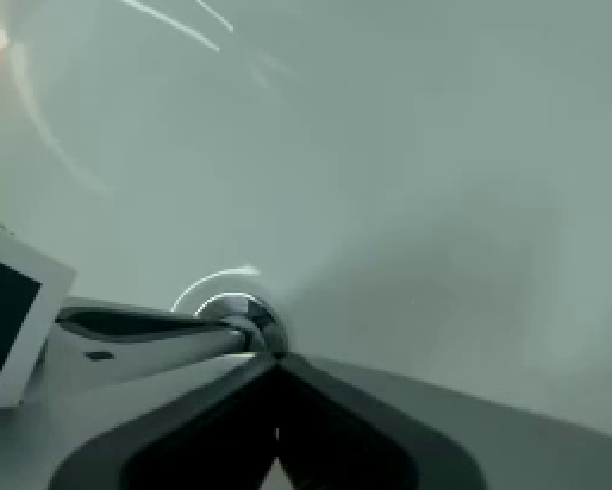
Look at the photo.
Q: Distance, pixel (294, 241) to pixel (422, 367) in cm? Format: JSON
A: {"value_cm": 8.2}
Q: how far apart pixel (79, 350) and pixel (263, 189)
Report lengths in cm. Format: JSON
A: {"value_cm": 11.9}
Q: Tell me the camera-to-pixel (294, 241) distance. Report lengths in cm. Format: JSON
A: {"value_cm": 17.9}
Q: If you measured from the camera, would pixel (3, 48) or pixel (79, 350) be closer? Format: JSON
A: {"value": "pixel (79, 350)"}
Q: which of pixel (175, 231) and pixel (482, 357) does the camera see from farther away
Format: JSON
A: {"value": "pixel (175, 231)"}
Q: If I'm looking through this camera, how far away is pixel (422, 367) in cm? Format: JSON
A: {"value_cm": 14.7}
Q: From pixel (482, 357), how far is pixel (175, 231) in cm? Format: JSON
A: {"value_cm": 17.9}
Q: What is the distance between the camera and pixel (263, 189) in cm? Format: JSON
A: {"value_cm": 19.0}
